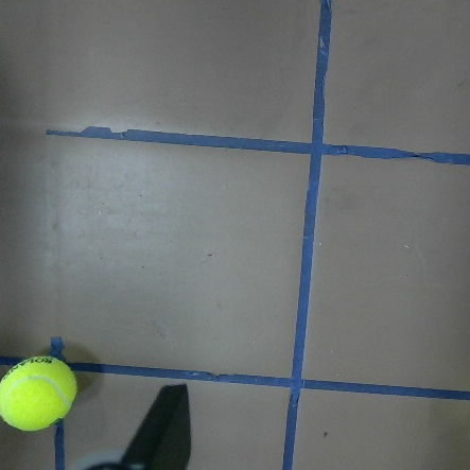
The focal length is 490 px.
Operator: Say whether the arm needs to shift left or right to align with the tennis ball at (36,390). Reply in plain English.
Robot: Confirmed: left.
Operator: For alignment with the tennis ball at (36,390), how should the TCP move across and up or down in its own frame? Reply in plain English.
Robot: Go 0.252 m left and 0.133 m down.
